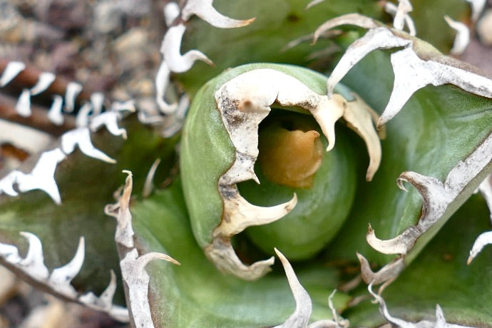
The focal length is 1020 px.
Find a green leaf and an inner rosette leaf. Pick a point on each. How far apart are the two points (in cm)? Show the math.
Green leaf: at (411, 149), depth ≈ 25.1 cm
Inner rosette leaf: at (283, 167), depth ≈ 23.9 cm
Gap across the image ≈ 3.2 cm
Depth gap = 25.1 - 23.9 = 1.2 cm
Distance = √(gap across the image² + depth gap²) = √(3.2² + 1.2²) = 3.4 cm
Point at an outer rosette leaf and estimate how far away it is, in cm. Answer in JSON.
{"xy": [207, 301], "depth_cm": 25.3}
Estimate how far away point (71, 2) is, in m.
0.378
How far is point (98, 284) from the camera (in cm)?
27.1
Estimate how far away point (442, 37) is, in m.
0.302
